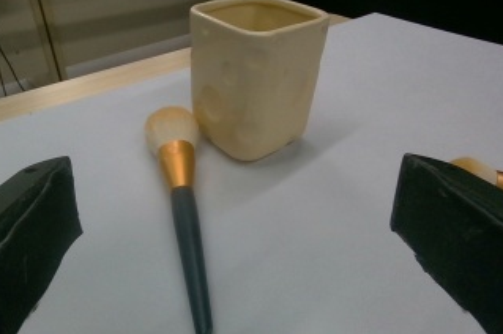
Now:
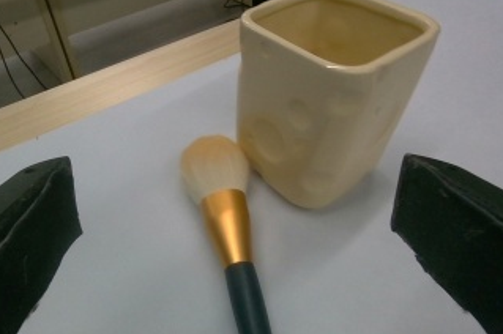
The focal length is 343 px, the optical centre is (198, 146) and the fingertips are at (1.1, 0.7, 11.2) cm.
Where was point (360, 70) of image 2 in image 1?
[263, 34]
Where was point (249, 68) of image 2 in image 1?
[196, 45]
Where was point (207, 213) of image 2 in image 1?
[161, 158]
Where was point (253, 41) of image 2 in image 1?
[197, 23]
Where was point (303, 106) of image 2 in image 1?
[230, 66]
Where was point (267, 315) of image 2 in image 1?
[199, 224]
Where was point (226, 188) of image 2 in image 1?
[178, 139]
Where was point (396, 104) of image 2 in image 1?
[303, 73]
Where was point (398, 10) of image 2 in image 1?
[302, 6]
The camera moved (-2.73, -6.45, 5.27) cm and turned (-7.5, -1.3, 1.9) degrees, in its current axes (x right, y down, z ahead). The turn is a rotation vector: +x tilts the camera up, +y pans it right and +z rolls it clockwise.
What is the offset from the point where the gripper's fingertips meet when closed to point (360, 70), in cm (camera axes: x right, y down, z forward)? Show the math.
Same point in image 1: (263, 34)
Lens distortion: small
Without the rotation = (263, 34) rotated by (7.5, 1.3, -1.9) degrees = (270, -21)
Shift in y = -21 - 70 = -91 px
Pixels from centre = -21 - 146 = -167 px
Depth = (focal length * move down - pixels from centre * move ahead) / shift = (343 * (-6.45) - (-167) * 5.27) / (-91) = (-2212.35 - (-880.09)) / (-91) = -1332.26 / (-91) = 14.6 cm
Right of the camera = (x - centre x) * depth / focal length = (360 - 198) * 14.6 / 343 = 6.9 cm
Down from the camera = (y - centre y) * depth / focal length = (70 - 146) * 14.6 / 343 = -3.2 cm
Offset = (right, down, depth) - fingertips = (6.9, -3.2, 14.6) - (1.1, 0.7, 11.2) = (5.8, -3.9, 3.4) cm
Between the fingers? no
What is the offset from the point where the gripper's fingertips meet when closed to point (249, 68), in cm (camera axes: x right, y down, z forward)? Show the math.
Same point in image 1: (196, 45)
Lens distortion: small
Without the rotation = (196, 45) rotated by (7.5, 1.3, -1.9) degrees = (200, -6)
Shift in y = -6 - 68 = -74 px
Pixels from centre = -6 - 146 = -152 px
Depth = (focal length * move down - pixels from centre * move ahead) / shift = (343 * (-6.45) - (-152) * 5.27) / (-74) = (-2212.35 - (-801.04)) / (-74) = -1411.31 / (-74) = 19.1 cm
Right of the camera = (x - centre x) * depth / focal length = (249 - 198) * 19.1 / 343 = 2.8 cm
Down from the camera = (y - centre y) * depth / focal length = (68 - 146) * 19.1 / 343 = -4.3 cm
Offset = (right, down, depth) - fingertips = (2.8, -4.3, 19.1) - (1.1, 0.7, 11.2) = (1.7, -5.0, 7.9) cm
Between the fingers? no
